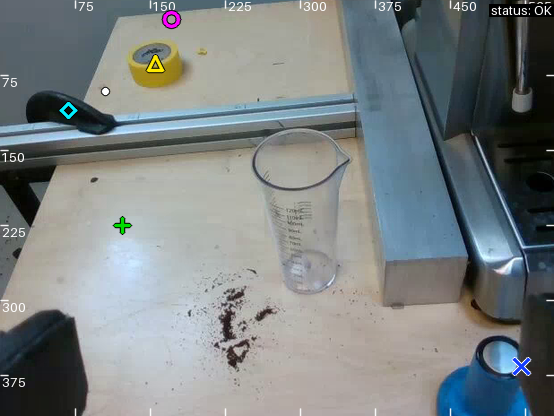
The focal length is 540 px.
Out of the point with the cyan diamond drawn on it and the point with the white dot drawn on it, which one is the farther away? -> the point with the white dot drawn on it
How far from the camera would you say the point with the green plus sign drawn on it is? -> 18.1 inches
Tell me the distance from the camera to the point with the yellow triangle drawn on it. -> 23.3 inches
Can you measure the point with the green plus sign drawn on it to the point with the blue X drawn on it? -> 15.2 inches
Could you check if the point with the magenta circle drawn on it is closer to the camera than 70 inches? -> yes
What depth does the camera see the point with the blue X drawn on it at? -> 4.7 inches
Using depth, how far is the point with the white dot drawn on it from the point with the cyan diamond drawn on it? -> 4.1 inches
